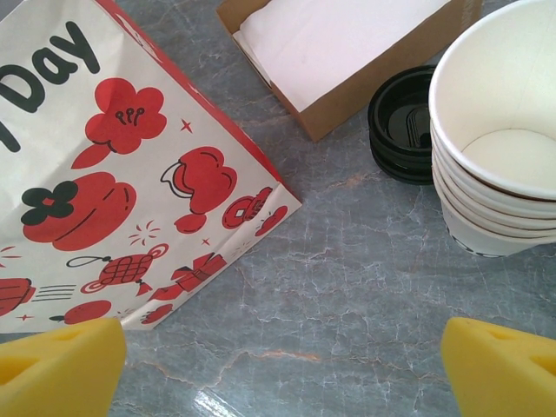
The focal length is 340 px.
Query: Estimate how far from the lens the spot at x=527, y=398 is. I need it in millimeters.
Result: 63 mm
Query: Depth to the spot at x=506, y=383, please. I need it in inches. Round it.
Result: 3 in
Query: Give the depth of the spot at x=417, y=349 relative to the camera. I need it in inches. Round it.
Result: 11 in
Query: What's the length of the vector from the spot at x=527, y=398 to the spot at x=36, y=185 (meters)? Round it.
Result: 0.20 m
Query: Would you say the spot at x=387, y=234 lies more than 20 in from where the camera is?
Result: No
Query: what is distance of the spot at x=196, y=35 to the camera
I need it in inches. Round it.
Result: 20 in
